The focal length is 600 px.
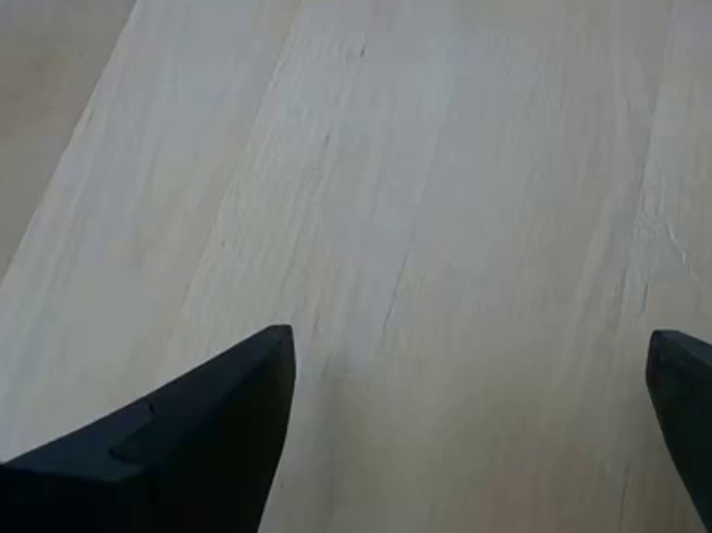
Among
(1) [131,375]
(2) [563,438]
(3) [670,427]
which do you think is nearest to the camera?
(3) [670,427]

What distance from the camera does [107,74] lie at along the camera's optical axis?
16.2cm

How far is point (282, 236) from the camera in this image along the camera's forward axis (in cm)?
13.9

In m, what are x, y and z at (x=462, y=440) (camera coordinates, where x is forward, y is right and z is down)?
(0.119, 0.022, 0.035)

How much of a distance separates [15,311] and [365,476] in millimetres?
92

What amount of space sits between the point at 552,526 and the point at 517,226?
0.061 metres

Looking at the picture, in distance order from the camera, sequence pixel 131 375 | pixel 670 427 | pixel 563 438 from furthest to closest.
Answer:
pixel 131 375 → pixel 563 438 → pixel 670 427

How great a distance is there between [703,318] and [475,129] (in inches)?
2.53

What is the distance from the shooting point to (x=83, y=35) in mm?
168

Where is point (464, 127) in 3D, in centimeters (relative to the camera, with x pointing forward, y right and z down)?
(13.8, 2.6, -3.3)

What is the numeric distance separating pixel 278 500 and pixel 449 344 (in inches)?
1.85

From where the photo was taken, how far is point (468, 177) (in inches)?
5.29

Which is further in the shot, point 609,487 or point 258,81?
point 258,81

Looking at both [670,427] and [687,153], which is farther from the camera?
[687,153]

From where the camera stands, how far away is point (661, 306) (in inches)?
4.66

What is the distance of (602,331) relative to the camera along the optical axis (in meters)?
0.119

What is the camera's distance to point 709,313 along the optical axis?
11.6cm

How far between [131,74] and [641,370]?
0.472 feet

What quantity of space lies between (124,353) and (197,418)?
0.074 metres

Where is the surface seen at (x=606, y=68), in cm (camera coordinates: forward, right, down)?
(13.5, 5.9, -4.7)

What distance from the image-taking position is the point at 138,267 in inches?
5.67

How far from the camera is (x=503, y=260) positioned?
0.418ft
